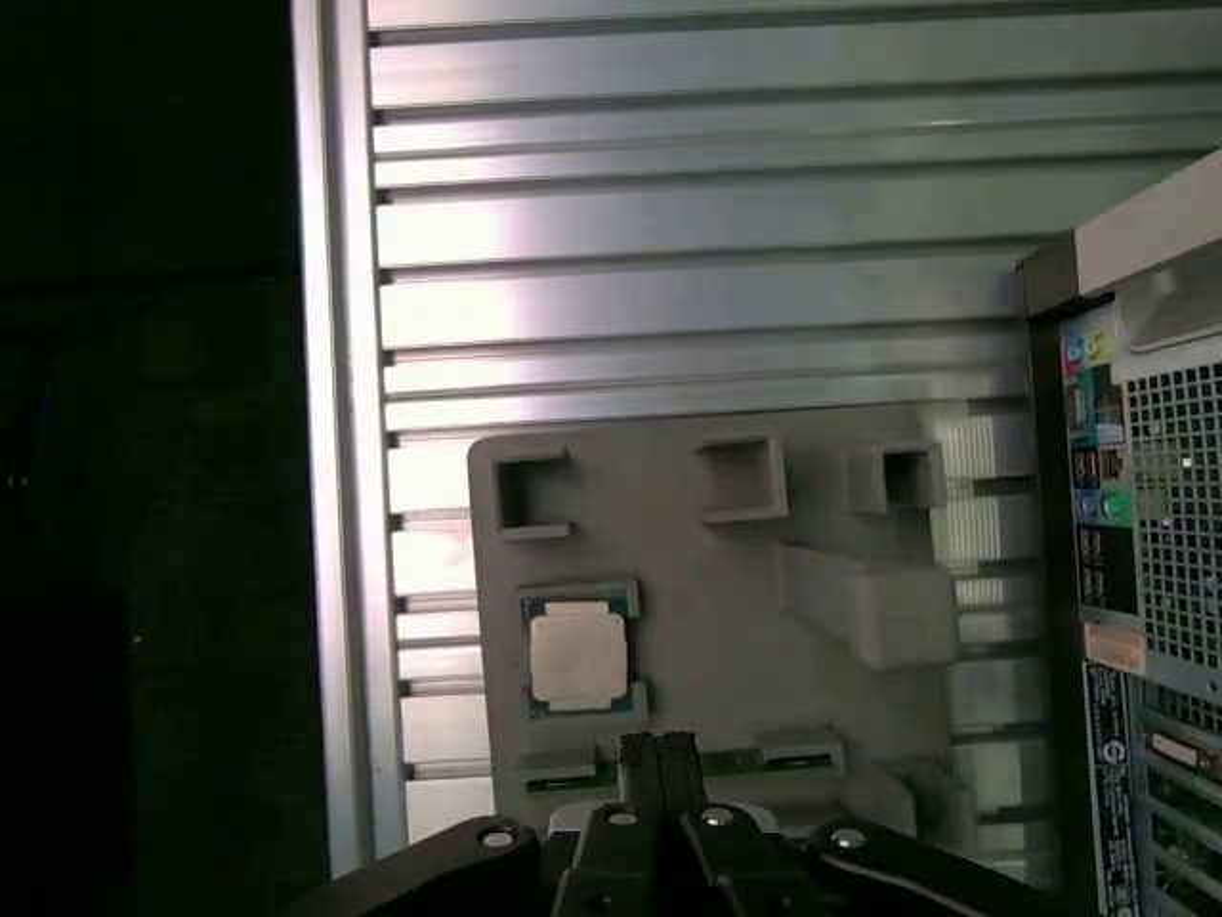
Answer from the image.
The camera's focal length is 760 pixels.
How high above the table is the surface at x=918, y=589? 14.6 cm
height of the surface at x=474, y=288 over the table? 0.0 cm
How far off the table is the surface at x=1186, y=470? 8.5 cm
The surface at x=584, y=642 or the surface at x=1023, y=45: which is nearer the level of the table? the surface at x=1023, y=45
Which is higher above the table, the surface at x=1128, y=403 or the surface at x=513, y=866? the surface at x=513, y=866
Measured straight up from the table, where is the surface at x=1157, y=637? 6.5 cm
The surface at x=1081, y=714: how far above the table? 1.6 cm
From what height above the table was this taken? 36.6 cm
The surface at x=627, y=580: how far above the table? 1.7 cm
